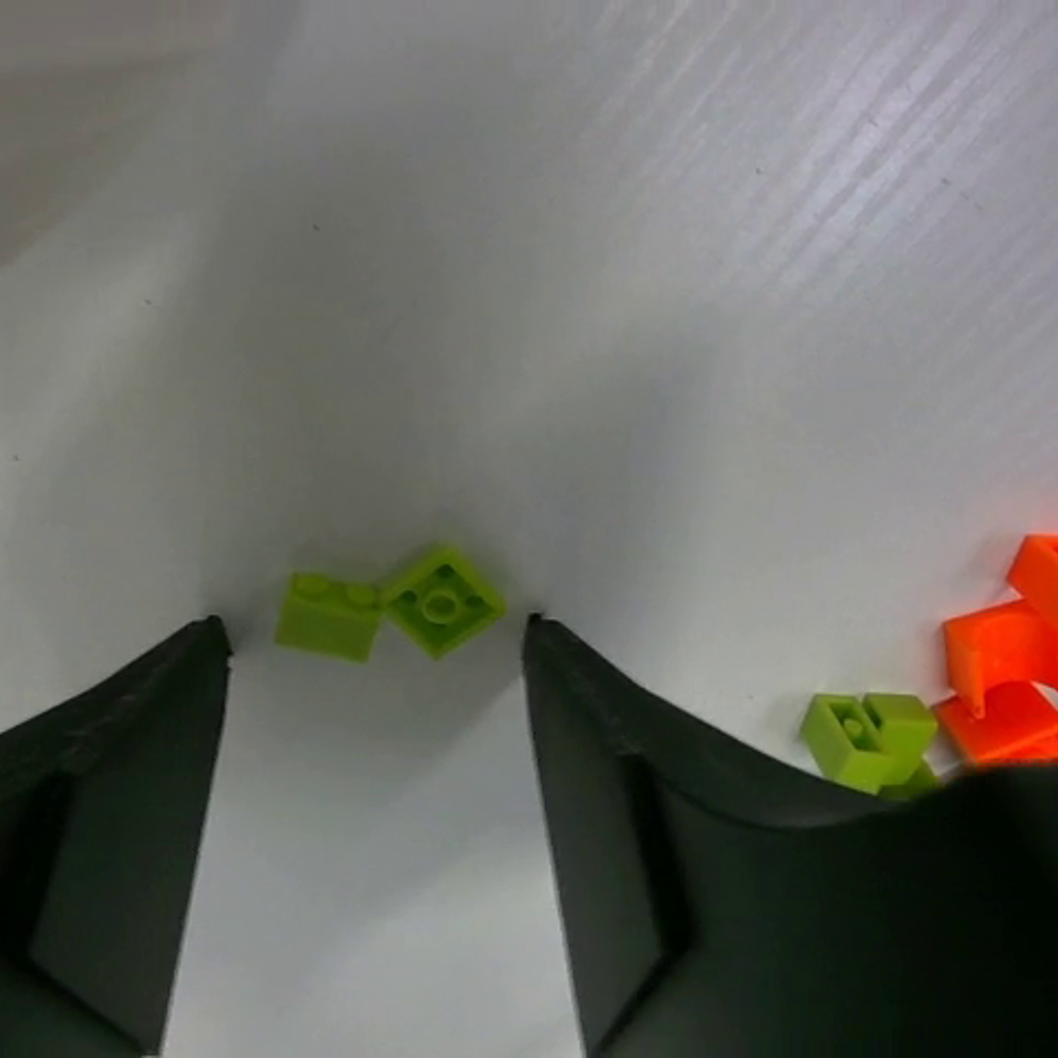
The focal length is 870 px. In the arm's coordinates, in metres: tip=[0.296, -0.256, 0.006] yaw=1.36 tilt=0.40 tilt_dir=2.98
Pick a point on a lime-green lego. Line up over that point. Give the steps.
Lime-green lego: at (439, 600)
Spot straight below the gripper: (372, 637)
Gap right in the image ≈ 0.012 m
Gap up in the image ≈ 0.008 m
Image right, in the arm's axes = (cos(yaw), sin(yaw)) = (cos(1.36), sin(1.36)) = (0.209, 0.978)
Image up, in the arm's axes = (-sin(yaw), cos(yaw)) = (-0.978, 0.209)
Move = gap right * image right + gap up * image up = 0.012 * (0.209, 0.978) + 0.008 * (-0.978, 0.209) = (-0.005, 0.013) m
Target = tip + move = (0.296, -0.256) + (-0.005, 0.013) = (0.291, -0.243) m
Length of the move = sqrt((-0.005)^2 + 0.013^2) = 0.014 m
Lined up before moving (within 0.02 m)? 0.014 < 0.02, so yes
